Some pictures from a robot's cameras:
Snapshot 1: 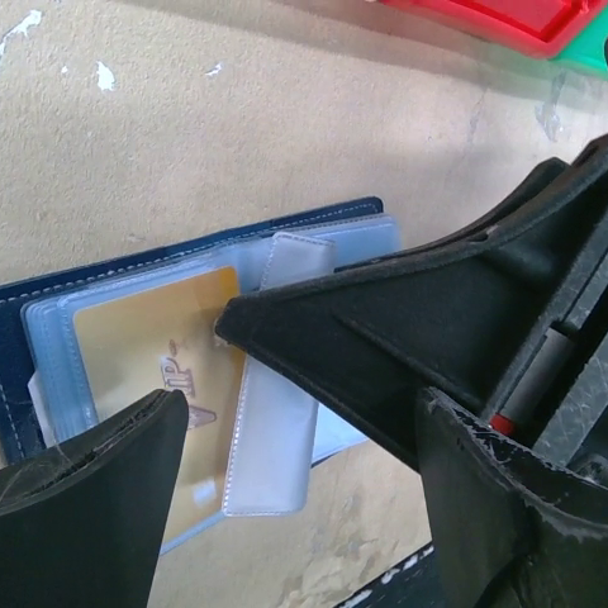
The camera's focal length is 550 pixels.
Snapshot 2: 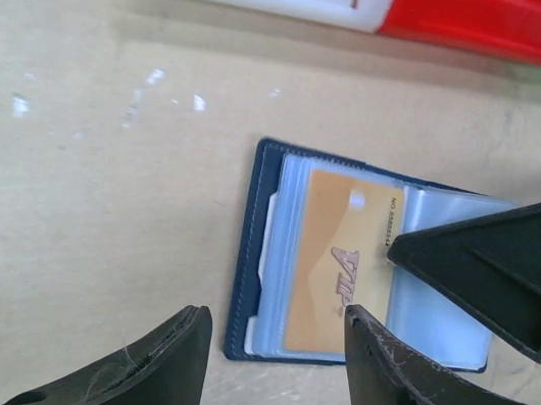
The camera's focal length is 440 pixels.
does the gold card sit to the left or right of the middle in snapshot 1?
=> left
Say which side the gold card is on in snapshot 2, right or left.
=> right
